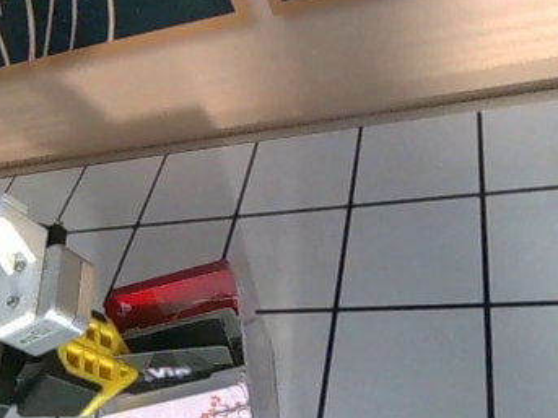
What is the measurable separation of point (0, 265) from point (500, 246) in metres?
0.32

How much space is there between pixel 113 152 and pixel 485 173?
0.39 meters

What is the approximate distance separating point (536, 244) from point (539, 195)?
0.148ft

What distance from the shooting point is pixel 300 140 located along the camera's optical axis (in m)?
0.60

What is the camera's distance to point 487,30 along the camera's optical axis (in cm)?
54.3

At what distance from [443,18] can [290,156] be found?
0.562ft

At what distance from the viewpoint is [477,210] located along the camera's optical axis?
1.562 ft

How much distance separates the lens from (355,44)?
22.53 inches

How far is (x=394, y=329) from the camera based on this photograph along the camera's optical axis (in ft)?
1.40

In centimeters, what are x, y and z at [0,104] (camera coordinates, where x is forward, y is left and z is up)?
(69.7, 30.9, 11.6)

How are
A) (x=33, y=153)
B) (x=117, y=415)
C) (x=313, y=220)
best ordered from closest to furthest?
1. (x=117, y=415)
2. (x=313, y=220)
3. (x=33, y=153)

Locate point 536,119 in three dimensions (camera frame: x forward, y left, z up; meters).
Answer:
(0.523, -0.202, 0.070)

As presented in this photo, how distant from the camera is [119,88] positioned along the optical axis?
65.2 cm

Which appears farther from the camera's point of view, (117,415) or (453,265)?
(453,265)

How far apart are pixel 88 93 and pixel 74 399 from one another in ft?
1.30

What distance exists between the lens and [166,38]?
0.60 m

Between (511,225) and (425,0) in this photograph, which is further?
(425,0)

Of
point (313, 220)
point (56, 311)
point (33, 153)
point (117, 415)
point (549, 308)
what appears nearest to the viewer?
point (56, 311)

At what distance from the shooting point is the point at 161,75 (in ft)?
2.07

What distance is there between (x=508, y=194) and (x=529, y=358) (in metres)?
0.14

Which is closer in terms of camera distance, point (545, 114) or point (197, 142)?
point (545, 114)

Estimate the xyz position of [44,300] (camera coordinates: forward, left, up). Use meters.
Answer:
(0.283, 0.106, -0.041)

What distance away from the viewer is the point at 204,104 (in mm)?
646
